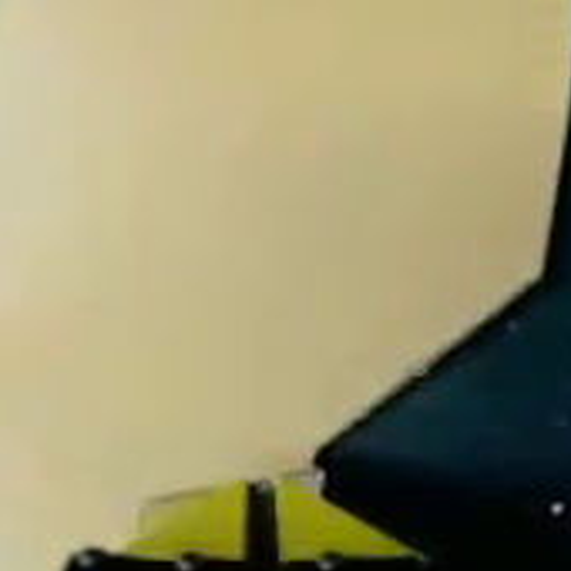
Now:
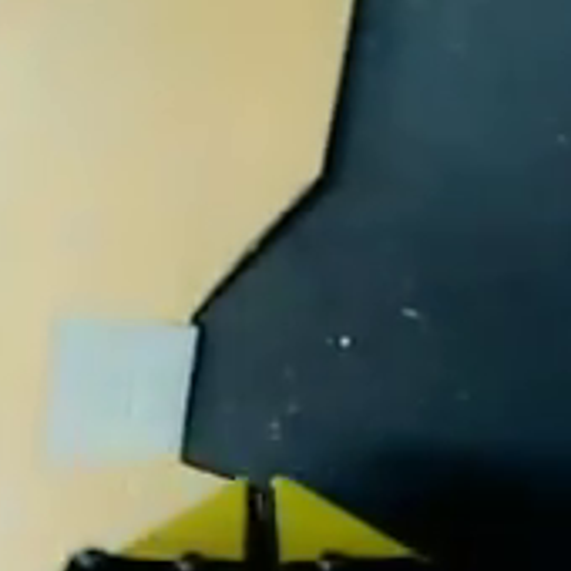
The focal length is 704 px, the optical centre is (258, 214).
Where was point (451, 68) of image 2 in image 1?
out of view
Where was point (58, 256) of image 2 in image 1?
[116, 309]
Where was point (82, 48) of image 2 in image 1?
[148, 21]
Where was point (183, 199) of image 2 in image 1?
[307, 252]
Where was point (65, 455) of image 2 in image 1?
out of view
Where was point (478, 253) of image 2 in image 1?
out of view
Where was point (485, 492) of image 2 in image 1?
out of view
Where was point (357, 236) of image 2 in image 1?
out of view
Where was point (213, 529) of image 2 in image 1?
on the gripper
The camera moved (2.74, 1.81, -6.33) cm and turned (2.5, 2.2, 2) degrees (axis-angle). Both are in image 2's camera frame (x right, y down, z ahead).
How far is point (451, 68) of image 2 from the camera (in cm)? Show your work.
In image 1: out of view, so can't triangulate
Estimated depth ≈ 16.9 cm
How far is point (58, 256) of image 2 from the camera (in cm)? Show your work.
In image 1: (116, 309)
Lens distortion: too large to triangulate
Estimated depth ≈ 23.5 cm
